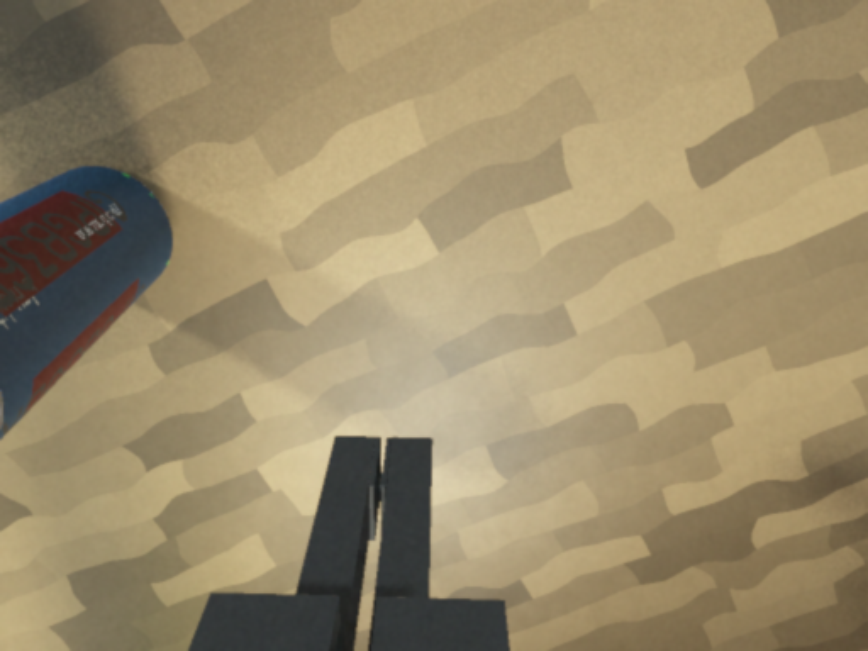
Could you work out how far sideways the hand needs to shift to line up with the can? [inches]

4 inches left

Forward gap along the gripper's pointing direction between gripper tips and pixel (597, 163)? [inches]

6 inches

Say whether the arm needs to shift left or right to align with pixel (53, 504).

left

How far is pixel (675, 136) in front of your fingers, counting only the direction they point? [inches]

6 inches

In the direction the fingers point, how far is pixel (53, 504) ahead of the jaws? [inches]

6 inches

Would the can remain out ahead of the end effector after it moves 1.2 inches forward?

yes

